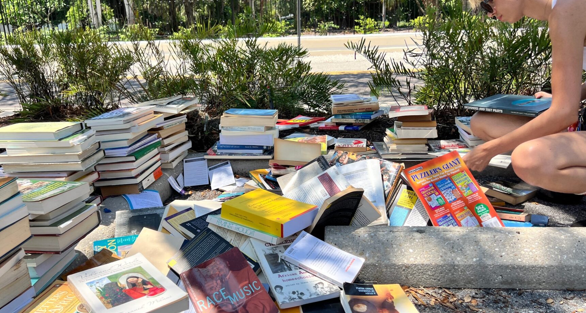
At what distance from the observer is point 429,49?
3774 millimetres

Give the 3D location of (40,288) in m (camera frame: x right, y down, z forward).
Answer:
(-1.11, 0.58, 1.94)

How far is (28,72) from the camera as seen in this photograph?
473cm

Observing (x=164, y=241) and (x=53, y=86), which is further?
(x=53, y=86)

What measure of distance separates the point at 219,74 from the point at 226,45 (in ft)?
0.92

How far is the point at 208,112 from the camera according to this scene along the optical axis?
172 inches

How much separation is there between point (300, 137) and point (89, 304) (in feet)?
7.74

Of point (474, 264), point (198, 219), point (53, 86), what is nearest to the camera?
point (474, 264)

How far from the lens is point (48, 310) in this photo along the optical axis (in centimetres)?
161

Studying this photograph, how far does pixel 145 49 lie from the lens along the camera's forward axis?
4.41 metres

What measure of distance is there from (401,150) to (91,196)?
217 centimetres

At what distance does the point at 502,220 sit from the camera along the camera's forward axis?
2.56 metres

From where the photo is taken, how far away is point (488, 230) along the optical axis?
7.02 feet

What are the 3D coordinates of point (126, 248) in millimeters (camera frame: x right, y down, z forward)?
(-877, 482, 2323)

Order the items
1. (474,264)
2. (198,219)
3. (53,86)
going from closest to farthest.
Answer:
(474,264) < (198,219) < (53,86)

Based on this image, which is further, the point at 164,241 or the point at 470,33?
the point at 470,33

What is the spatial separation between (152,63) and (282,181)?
142 inches

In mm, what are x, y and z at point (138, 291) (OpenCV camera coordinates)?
(-577, 503, 1650)

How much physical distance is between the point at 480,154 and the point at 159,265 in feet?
5.69

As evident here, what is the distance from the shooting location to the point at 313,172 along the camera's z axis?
2.75m

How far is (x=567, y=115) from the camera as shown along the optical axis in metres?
2.18

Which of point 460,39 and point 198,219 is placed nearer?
point 198,219

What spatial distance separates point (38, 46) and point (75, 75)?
1.43 metres
